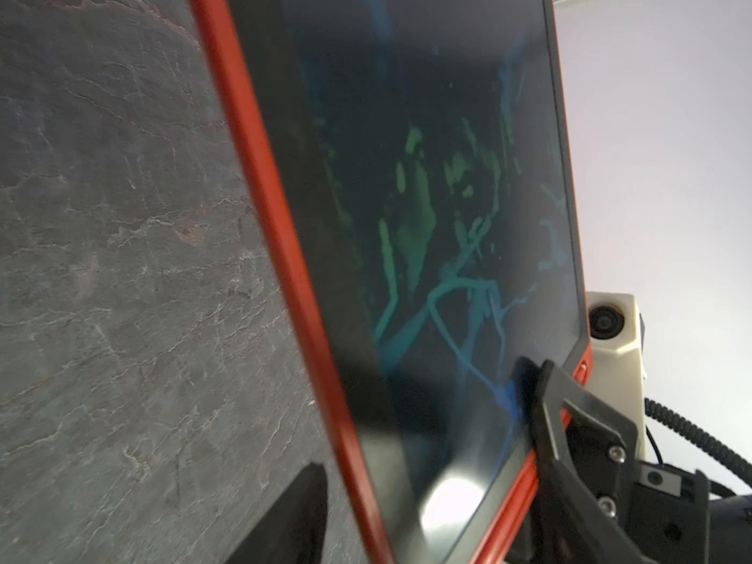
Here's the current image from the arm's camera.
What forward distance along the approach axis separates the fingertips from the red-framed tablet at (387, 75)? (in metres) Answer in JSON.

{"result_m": 0.021}

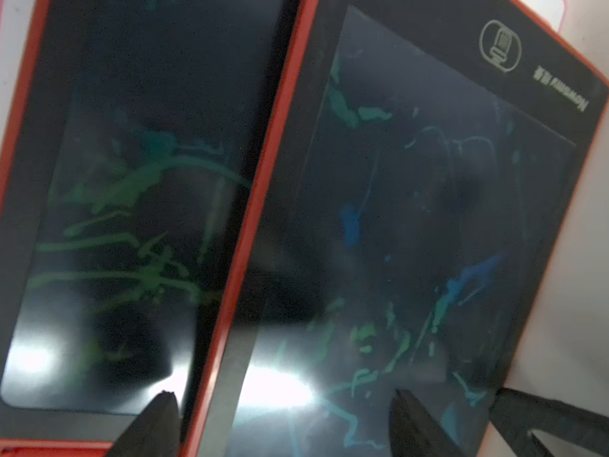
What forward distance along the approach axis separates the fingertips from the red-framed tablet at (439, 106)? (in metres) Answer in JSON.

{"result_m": 0.058}

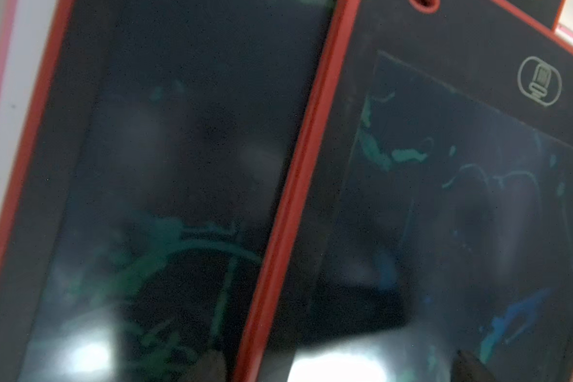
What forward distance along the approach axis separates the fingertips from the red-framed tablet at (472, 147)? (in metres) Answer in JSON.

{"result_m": 0.040}

